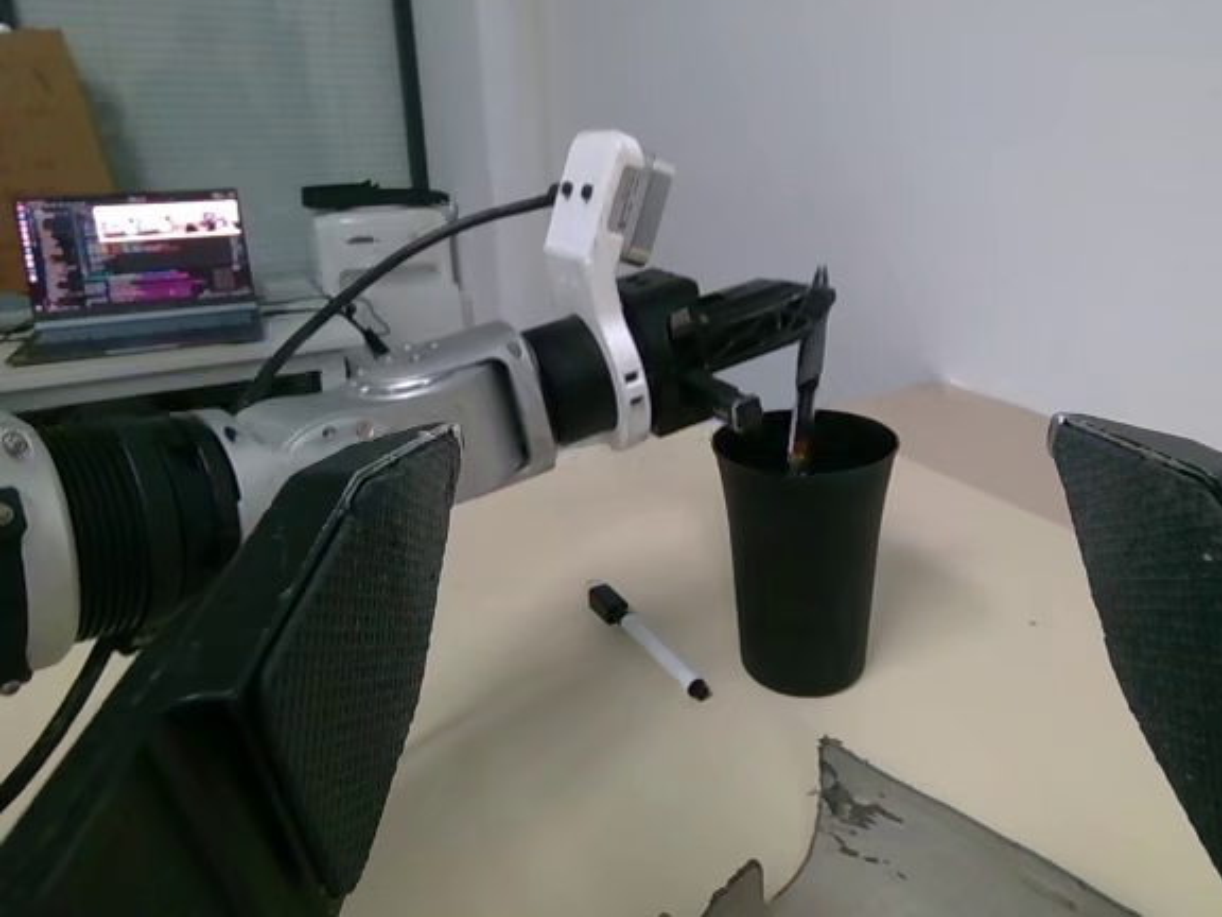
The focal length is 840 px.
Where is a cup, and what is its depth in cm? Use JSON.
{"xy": [805, 559], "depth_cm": 35.5}
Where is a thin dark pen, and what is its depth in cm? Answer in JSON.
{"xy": [807, 372], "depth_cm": 38.2}
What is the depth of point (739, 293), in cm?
35.8
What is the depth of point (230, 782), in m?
0.058
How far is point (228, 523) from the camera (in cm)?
22.9
